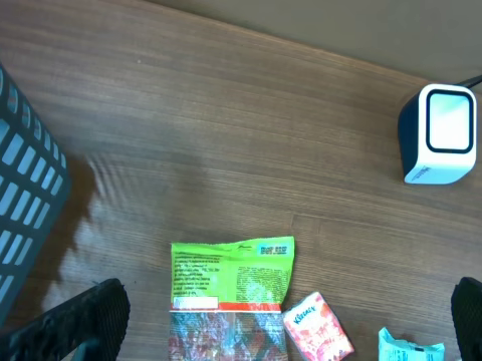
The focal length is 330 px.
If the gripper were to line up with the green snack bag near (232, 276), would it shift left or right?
left
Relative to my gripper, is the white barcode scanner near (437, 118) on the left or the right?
right
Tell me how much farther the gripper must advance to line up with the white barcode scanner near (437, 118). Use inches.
approx. 14 inches
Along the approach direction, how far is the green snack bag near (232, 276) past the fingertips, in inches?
approx. 8 inches
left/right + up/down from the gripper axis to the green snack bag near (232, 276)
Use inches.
left 3 inches and down 7 inches
